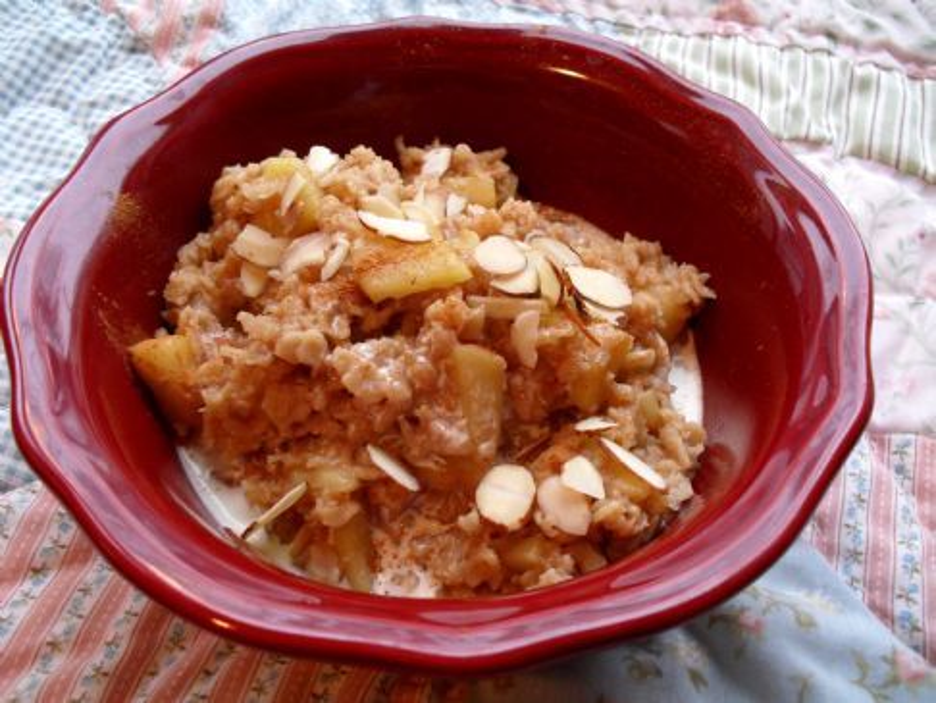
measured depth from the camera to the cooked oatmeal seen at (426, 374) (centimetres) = 27.8
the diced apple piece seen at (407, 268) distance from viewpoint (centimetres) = 28.5
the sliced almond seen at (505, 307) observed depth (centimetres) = 28.4
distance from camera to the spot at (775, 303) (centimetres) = 30.0
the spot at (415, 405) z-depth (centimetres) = 28.1
